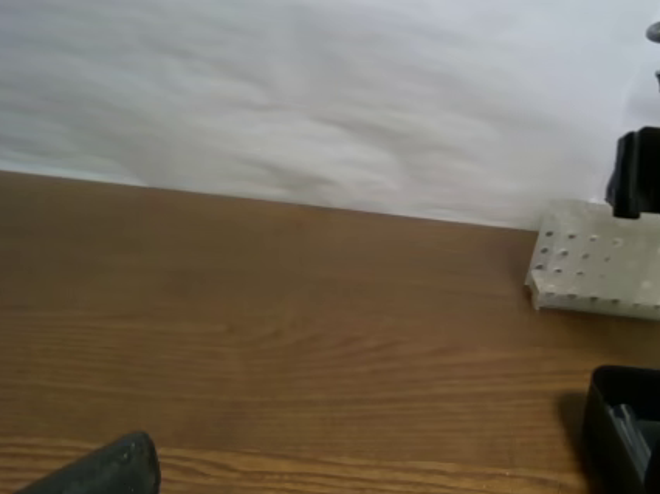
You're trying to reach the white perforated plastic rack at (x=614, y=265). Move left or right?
right
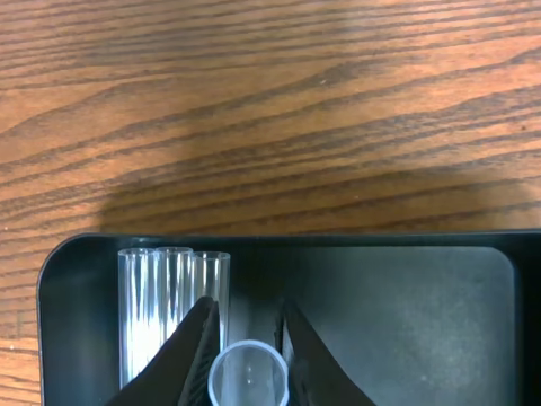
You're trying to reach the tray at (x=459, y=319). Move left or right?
right
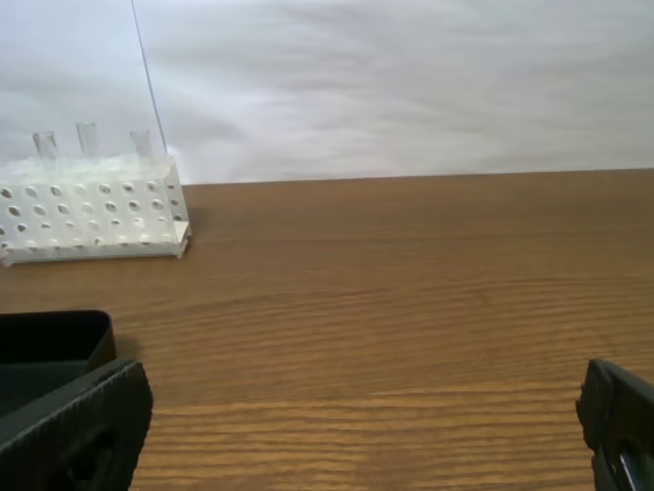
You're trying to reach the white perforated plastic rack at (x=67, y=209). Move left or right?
left
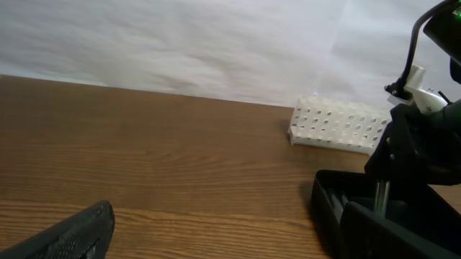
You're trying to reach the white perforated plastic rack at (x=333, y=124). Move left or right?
right
